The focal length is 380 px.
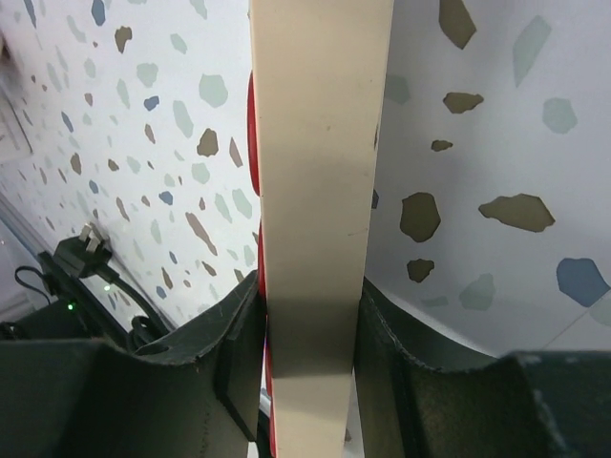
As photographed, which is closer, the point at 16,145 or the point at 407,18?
the point at 407,18

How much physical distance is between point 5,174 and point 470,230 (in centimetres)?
55.3

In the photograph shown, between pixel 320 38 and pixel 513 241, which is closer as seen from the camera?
pixel 320 38

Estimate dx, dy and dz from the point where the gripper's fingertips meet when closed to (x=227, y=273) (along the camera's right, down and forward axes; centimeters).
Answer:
(-4.9, 0.5, 7.4)

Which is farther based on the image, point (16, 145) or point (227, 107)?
point (16, 145)

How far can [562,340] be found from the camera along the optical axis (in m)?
0.115

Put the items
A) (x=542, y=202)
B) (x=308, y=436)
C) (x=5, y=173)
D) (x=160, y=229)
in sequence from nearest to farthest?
1. (x=542, y=202)
2. (x=308, y=436)
3. (x=160, y=229)
4. (x=5, y=173)

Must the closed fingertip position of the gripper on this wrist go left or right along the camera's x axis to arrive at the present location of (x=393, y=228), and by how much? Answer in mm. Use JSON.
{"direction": "right", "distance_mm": 31}

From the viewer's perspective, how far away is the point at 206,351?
0.070m

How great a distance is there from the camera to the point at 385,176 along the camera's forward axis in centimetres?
13.0

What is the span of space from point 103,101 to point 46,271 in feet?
1.182

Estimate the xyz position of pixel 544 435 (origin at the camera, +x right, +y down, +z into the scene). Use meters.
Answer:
(0.019, 0.017, 0.031)

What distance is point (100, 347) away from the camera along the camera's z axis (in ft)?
0.122

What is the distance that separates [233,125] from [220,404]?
0.413 feet

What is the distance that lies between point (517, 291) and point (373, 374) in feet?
0.192

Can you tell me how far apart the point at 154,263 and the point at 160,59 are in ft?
0.526

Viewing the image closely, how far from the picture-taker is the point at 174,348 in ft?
0.239

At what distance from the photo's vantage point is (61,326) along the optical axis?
426 millimetres

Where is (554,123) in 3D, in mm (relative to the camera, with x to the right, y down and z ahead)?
(61, -28, 93)

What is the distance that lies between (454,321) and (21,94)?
37.5cm

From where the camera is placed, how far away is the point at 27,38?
0.259 m

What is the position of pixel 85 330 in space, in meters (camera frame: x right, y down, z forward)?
(-0.271, 0.114, 0.442)

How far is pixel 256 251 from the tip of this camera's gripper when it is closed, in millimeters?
56

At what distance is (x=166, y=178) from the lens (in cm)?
22.2

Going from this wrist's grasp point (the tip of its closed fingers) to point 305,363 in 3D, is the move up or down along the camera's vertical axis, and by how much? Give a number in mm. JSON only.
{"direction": "down", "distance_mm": 24}

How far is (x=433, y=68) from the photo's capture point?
105mm

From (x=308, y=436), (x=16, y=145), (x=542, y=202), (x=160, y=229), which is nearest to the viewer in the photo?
(x=542, y=202)
